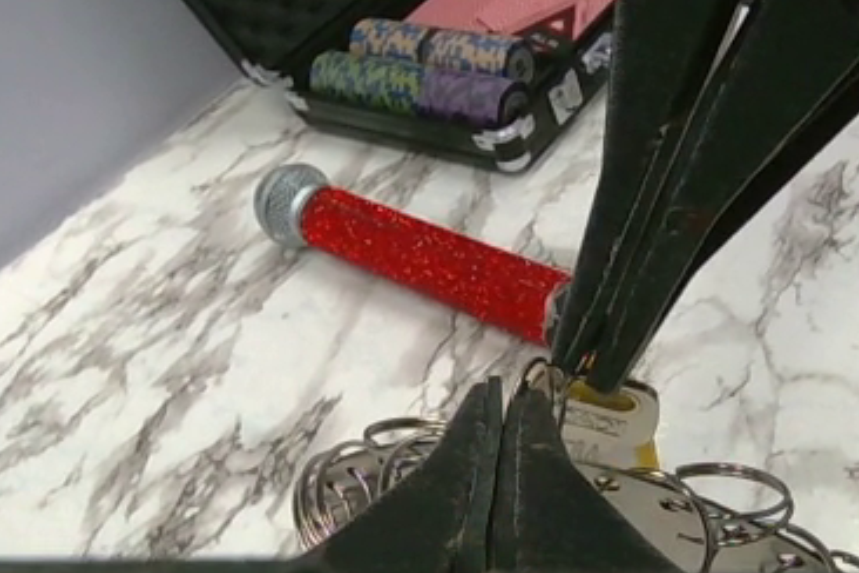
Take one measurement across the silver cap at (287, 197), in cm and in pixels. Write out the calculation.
Physical size ≈ 4.7 cm
Edges: (272, 238), (299, 166)
Size in the image = √((299 − 272)² + (238 − 166)²) = 77 px
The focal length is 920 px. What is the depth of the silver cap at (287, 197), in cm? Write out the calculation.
Distance from the camera = focal length × physical size / size in the image = 920 × 4.7 / 77 = 56.2 cm
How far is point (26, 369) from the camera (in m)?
0.564
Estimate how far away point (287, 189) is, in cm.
55.0
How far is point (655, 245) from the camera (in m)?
0.138
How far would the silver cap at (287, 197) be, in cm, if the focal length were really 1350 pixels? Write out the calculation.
Distance from the camera = focal length × physical size / size in the image = 1350 × 4.7 / 77 = 82.4 cm
